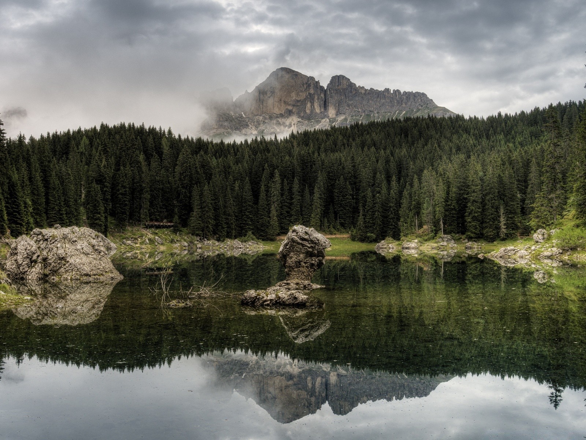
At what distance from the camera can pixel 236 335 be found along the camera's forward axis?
20.4 m

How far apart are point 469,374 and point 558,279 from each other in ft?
101

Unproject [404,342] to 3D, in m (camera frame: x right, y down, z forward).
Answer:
(4.97, 5.47, 18.93)

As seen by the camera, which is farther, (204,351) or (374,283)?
(374,283)

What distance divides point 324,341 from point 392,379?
4994 mm

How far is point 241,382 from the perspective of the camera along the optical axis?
14452 millimetres

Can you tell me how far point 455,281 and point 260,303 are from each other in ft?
73.3

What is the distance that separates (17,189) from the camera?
75.5 metres

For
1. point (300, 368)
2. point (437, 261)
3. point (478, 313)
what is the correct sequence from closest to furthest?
1. point (300, 368)
2. point (478, 313)
3. point (437, 261)

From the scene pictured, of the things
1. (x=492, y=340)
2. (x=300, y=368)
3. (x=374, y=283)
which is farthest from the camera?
(x=374, y=283)

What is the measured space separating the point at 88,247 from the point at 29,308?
19622 millimetres

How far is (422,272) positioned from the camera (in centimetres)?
5017

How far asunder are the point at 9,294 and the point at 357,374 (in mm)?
27488

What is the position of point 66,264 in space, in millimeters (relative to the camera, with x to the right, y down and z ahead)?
(-23545, 4589, 42626)

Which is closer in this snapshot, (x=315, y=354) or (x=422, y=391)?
(x=422, y=391)

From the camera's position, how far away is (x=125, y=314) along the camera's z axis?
2533 cm

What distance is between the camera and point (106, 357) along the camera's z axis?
16.7 m

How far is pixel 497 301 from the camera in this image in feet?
96.9

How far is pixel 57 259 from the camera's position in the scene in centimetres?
4240

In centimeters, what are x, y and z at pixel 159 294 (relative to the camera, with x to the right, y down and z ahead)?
(-1064, 595, 3301)

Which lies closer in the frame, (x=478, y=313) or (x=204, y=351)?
(x=204, y=351)

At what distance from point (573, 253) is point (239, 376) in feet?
216

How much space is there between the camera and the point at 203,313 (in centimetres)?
2619
